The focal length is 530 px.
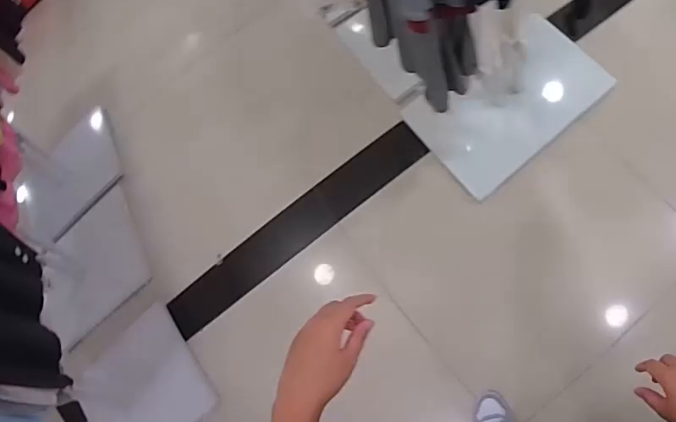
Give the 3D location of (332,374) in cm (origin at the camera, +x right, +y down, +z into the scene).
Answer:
(-1.4, 14.8, 46.8)

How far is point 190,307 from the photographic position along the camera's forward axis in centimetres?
176.4

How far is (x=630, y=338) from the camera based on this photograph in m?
1.241

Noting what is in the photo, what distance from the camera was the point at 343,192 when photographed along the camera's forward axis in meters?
1.681

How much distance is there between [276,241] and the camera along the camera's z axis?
1685mm

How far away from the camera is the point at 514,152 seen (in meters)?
1.486

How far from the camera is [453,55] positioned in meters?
0.956

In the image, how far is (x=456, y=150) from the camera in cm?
155.8

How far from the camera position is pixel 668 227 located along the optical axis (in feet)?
4.191

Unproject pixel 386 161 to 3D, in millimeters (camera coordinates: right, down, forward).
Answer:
(154, -156, 1660)

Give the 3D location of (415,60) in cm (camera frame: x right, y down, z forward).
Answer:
(14.1, -28.1, 95.0)

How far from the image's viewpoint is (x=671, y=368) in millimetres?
460
